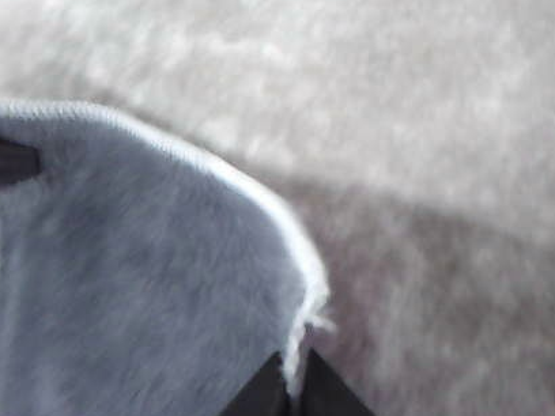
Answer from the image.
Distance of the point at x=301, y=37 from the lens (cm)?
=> 17.9 cm
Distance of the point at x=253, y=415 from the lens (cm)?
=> 9.4 cm
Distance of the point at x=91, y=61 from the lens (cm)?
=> 26.8 cm
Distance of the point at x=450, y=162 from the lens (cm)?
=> 13.7 cm
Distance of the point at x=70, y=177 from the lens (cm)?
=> 24.3 cm
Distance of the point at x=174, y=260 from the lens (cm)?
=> 19.6 cm
